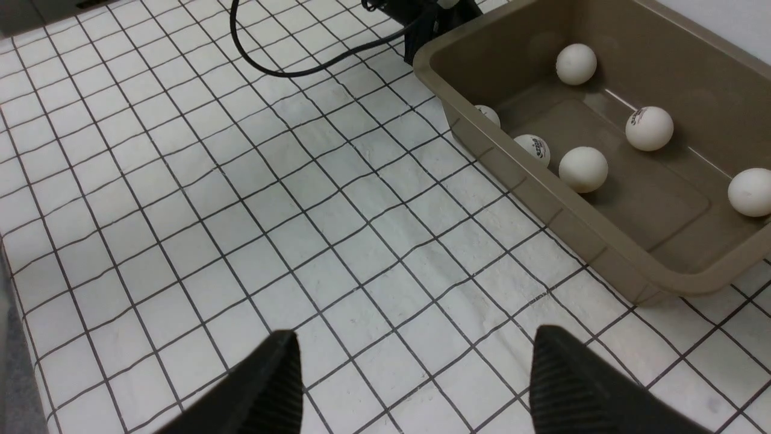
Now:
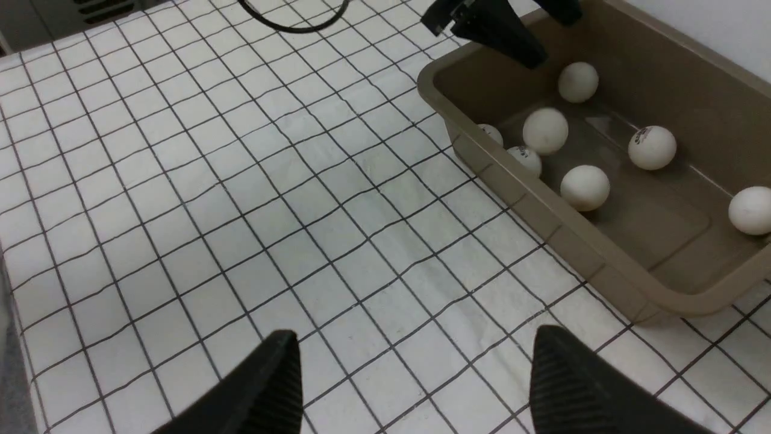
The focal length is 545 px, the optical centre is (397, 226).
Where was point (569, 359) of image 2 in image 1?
on the gripper
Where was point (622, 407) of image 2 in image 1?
on the gripper
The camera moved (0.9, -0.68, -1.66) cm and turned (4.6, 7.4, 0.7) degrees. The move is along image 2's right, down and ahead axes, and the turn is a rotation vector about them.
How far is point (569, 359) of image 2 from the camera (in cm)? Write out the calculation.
In image 1: it moves with the camera, so can't triangulate
Estimated depth ≈ 9.8 cm
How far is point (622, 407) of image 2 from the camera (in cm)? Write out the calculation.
In image 1: it moves with the camera, so can't triangulate
Estimated depth ≈ 8.2 cm
